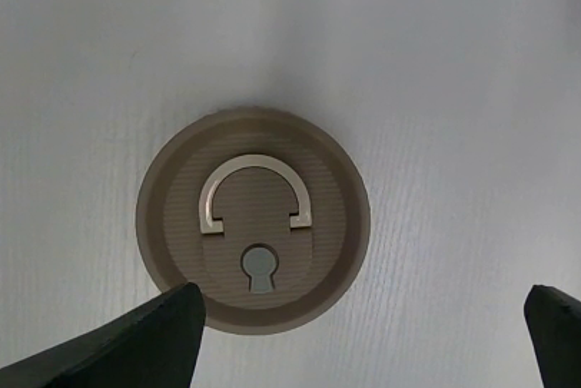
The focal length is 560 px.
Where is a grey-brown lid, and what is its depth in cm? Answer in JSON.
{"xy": [254, 209], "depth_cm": 27.7}
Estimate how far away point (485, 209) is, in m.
0.316
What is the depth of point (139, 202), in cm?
26.7
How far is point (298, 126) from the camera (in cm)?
27.9
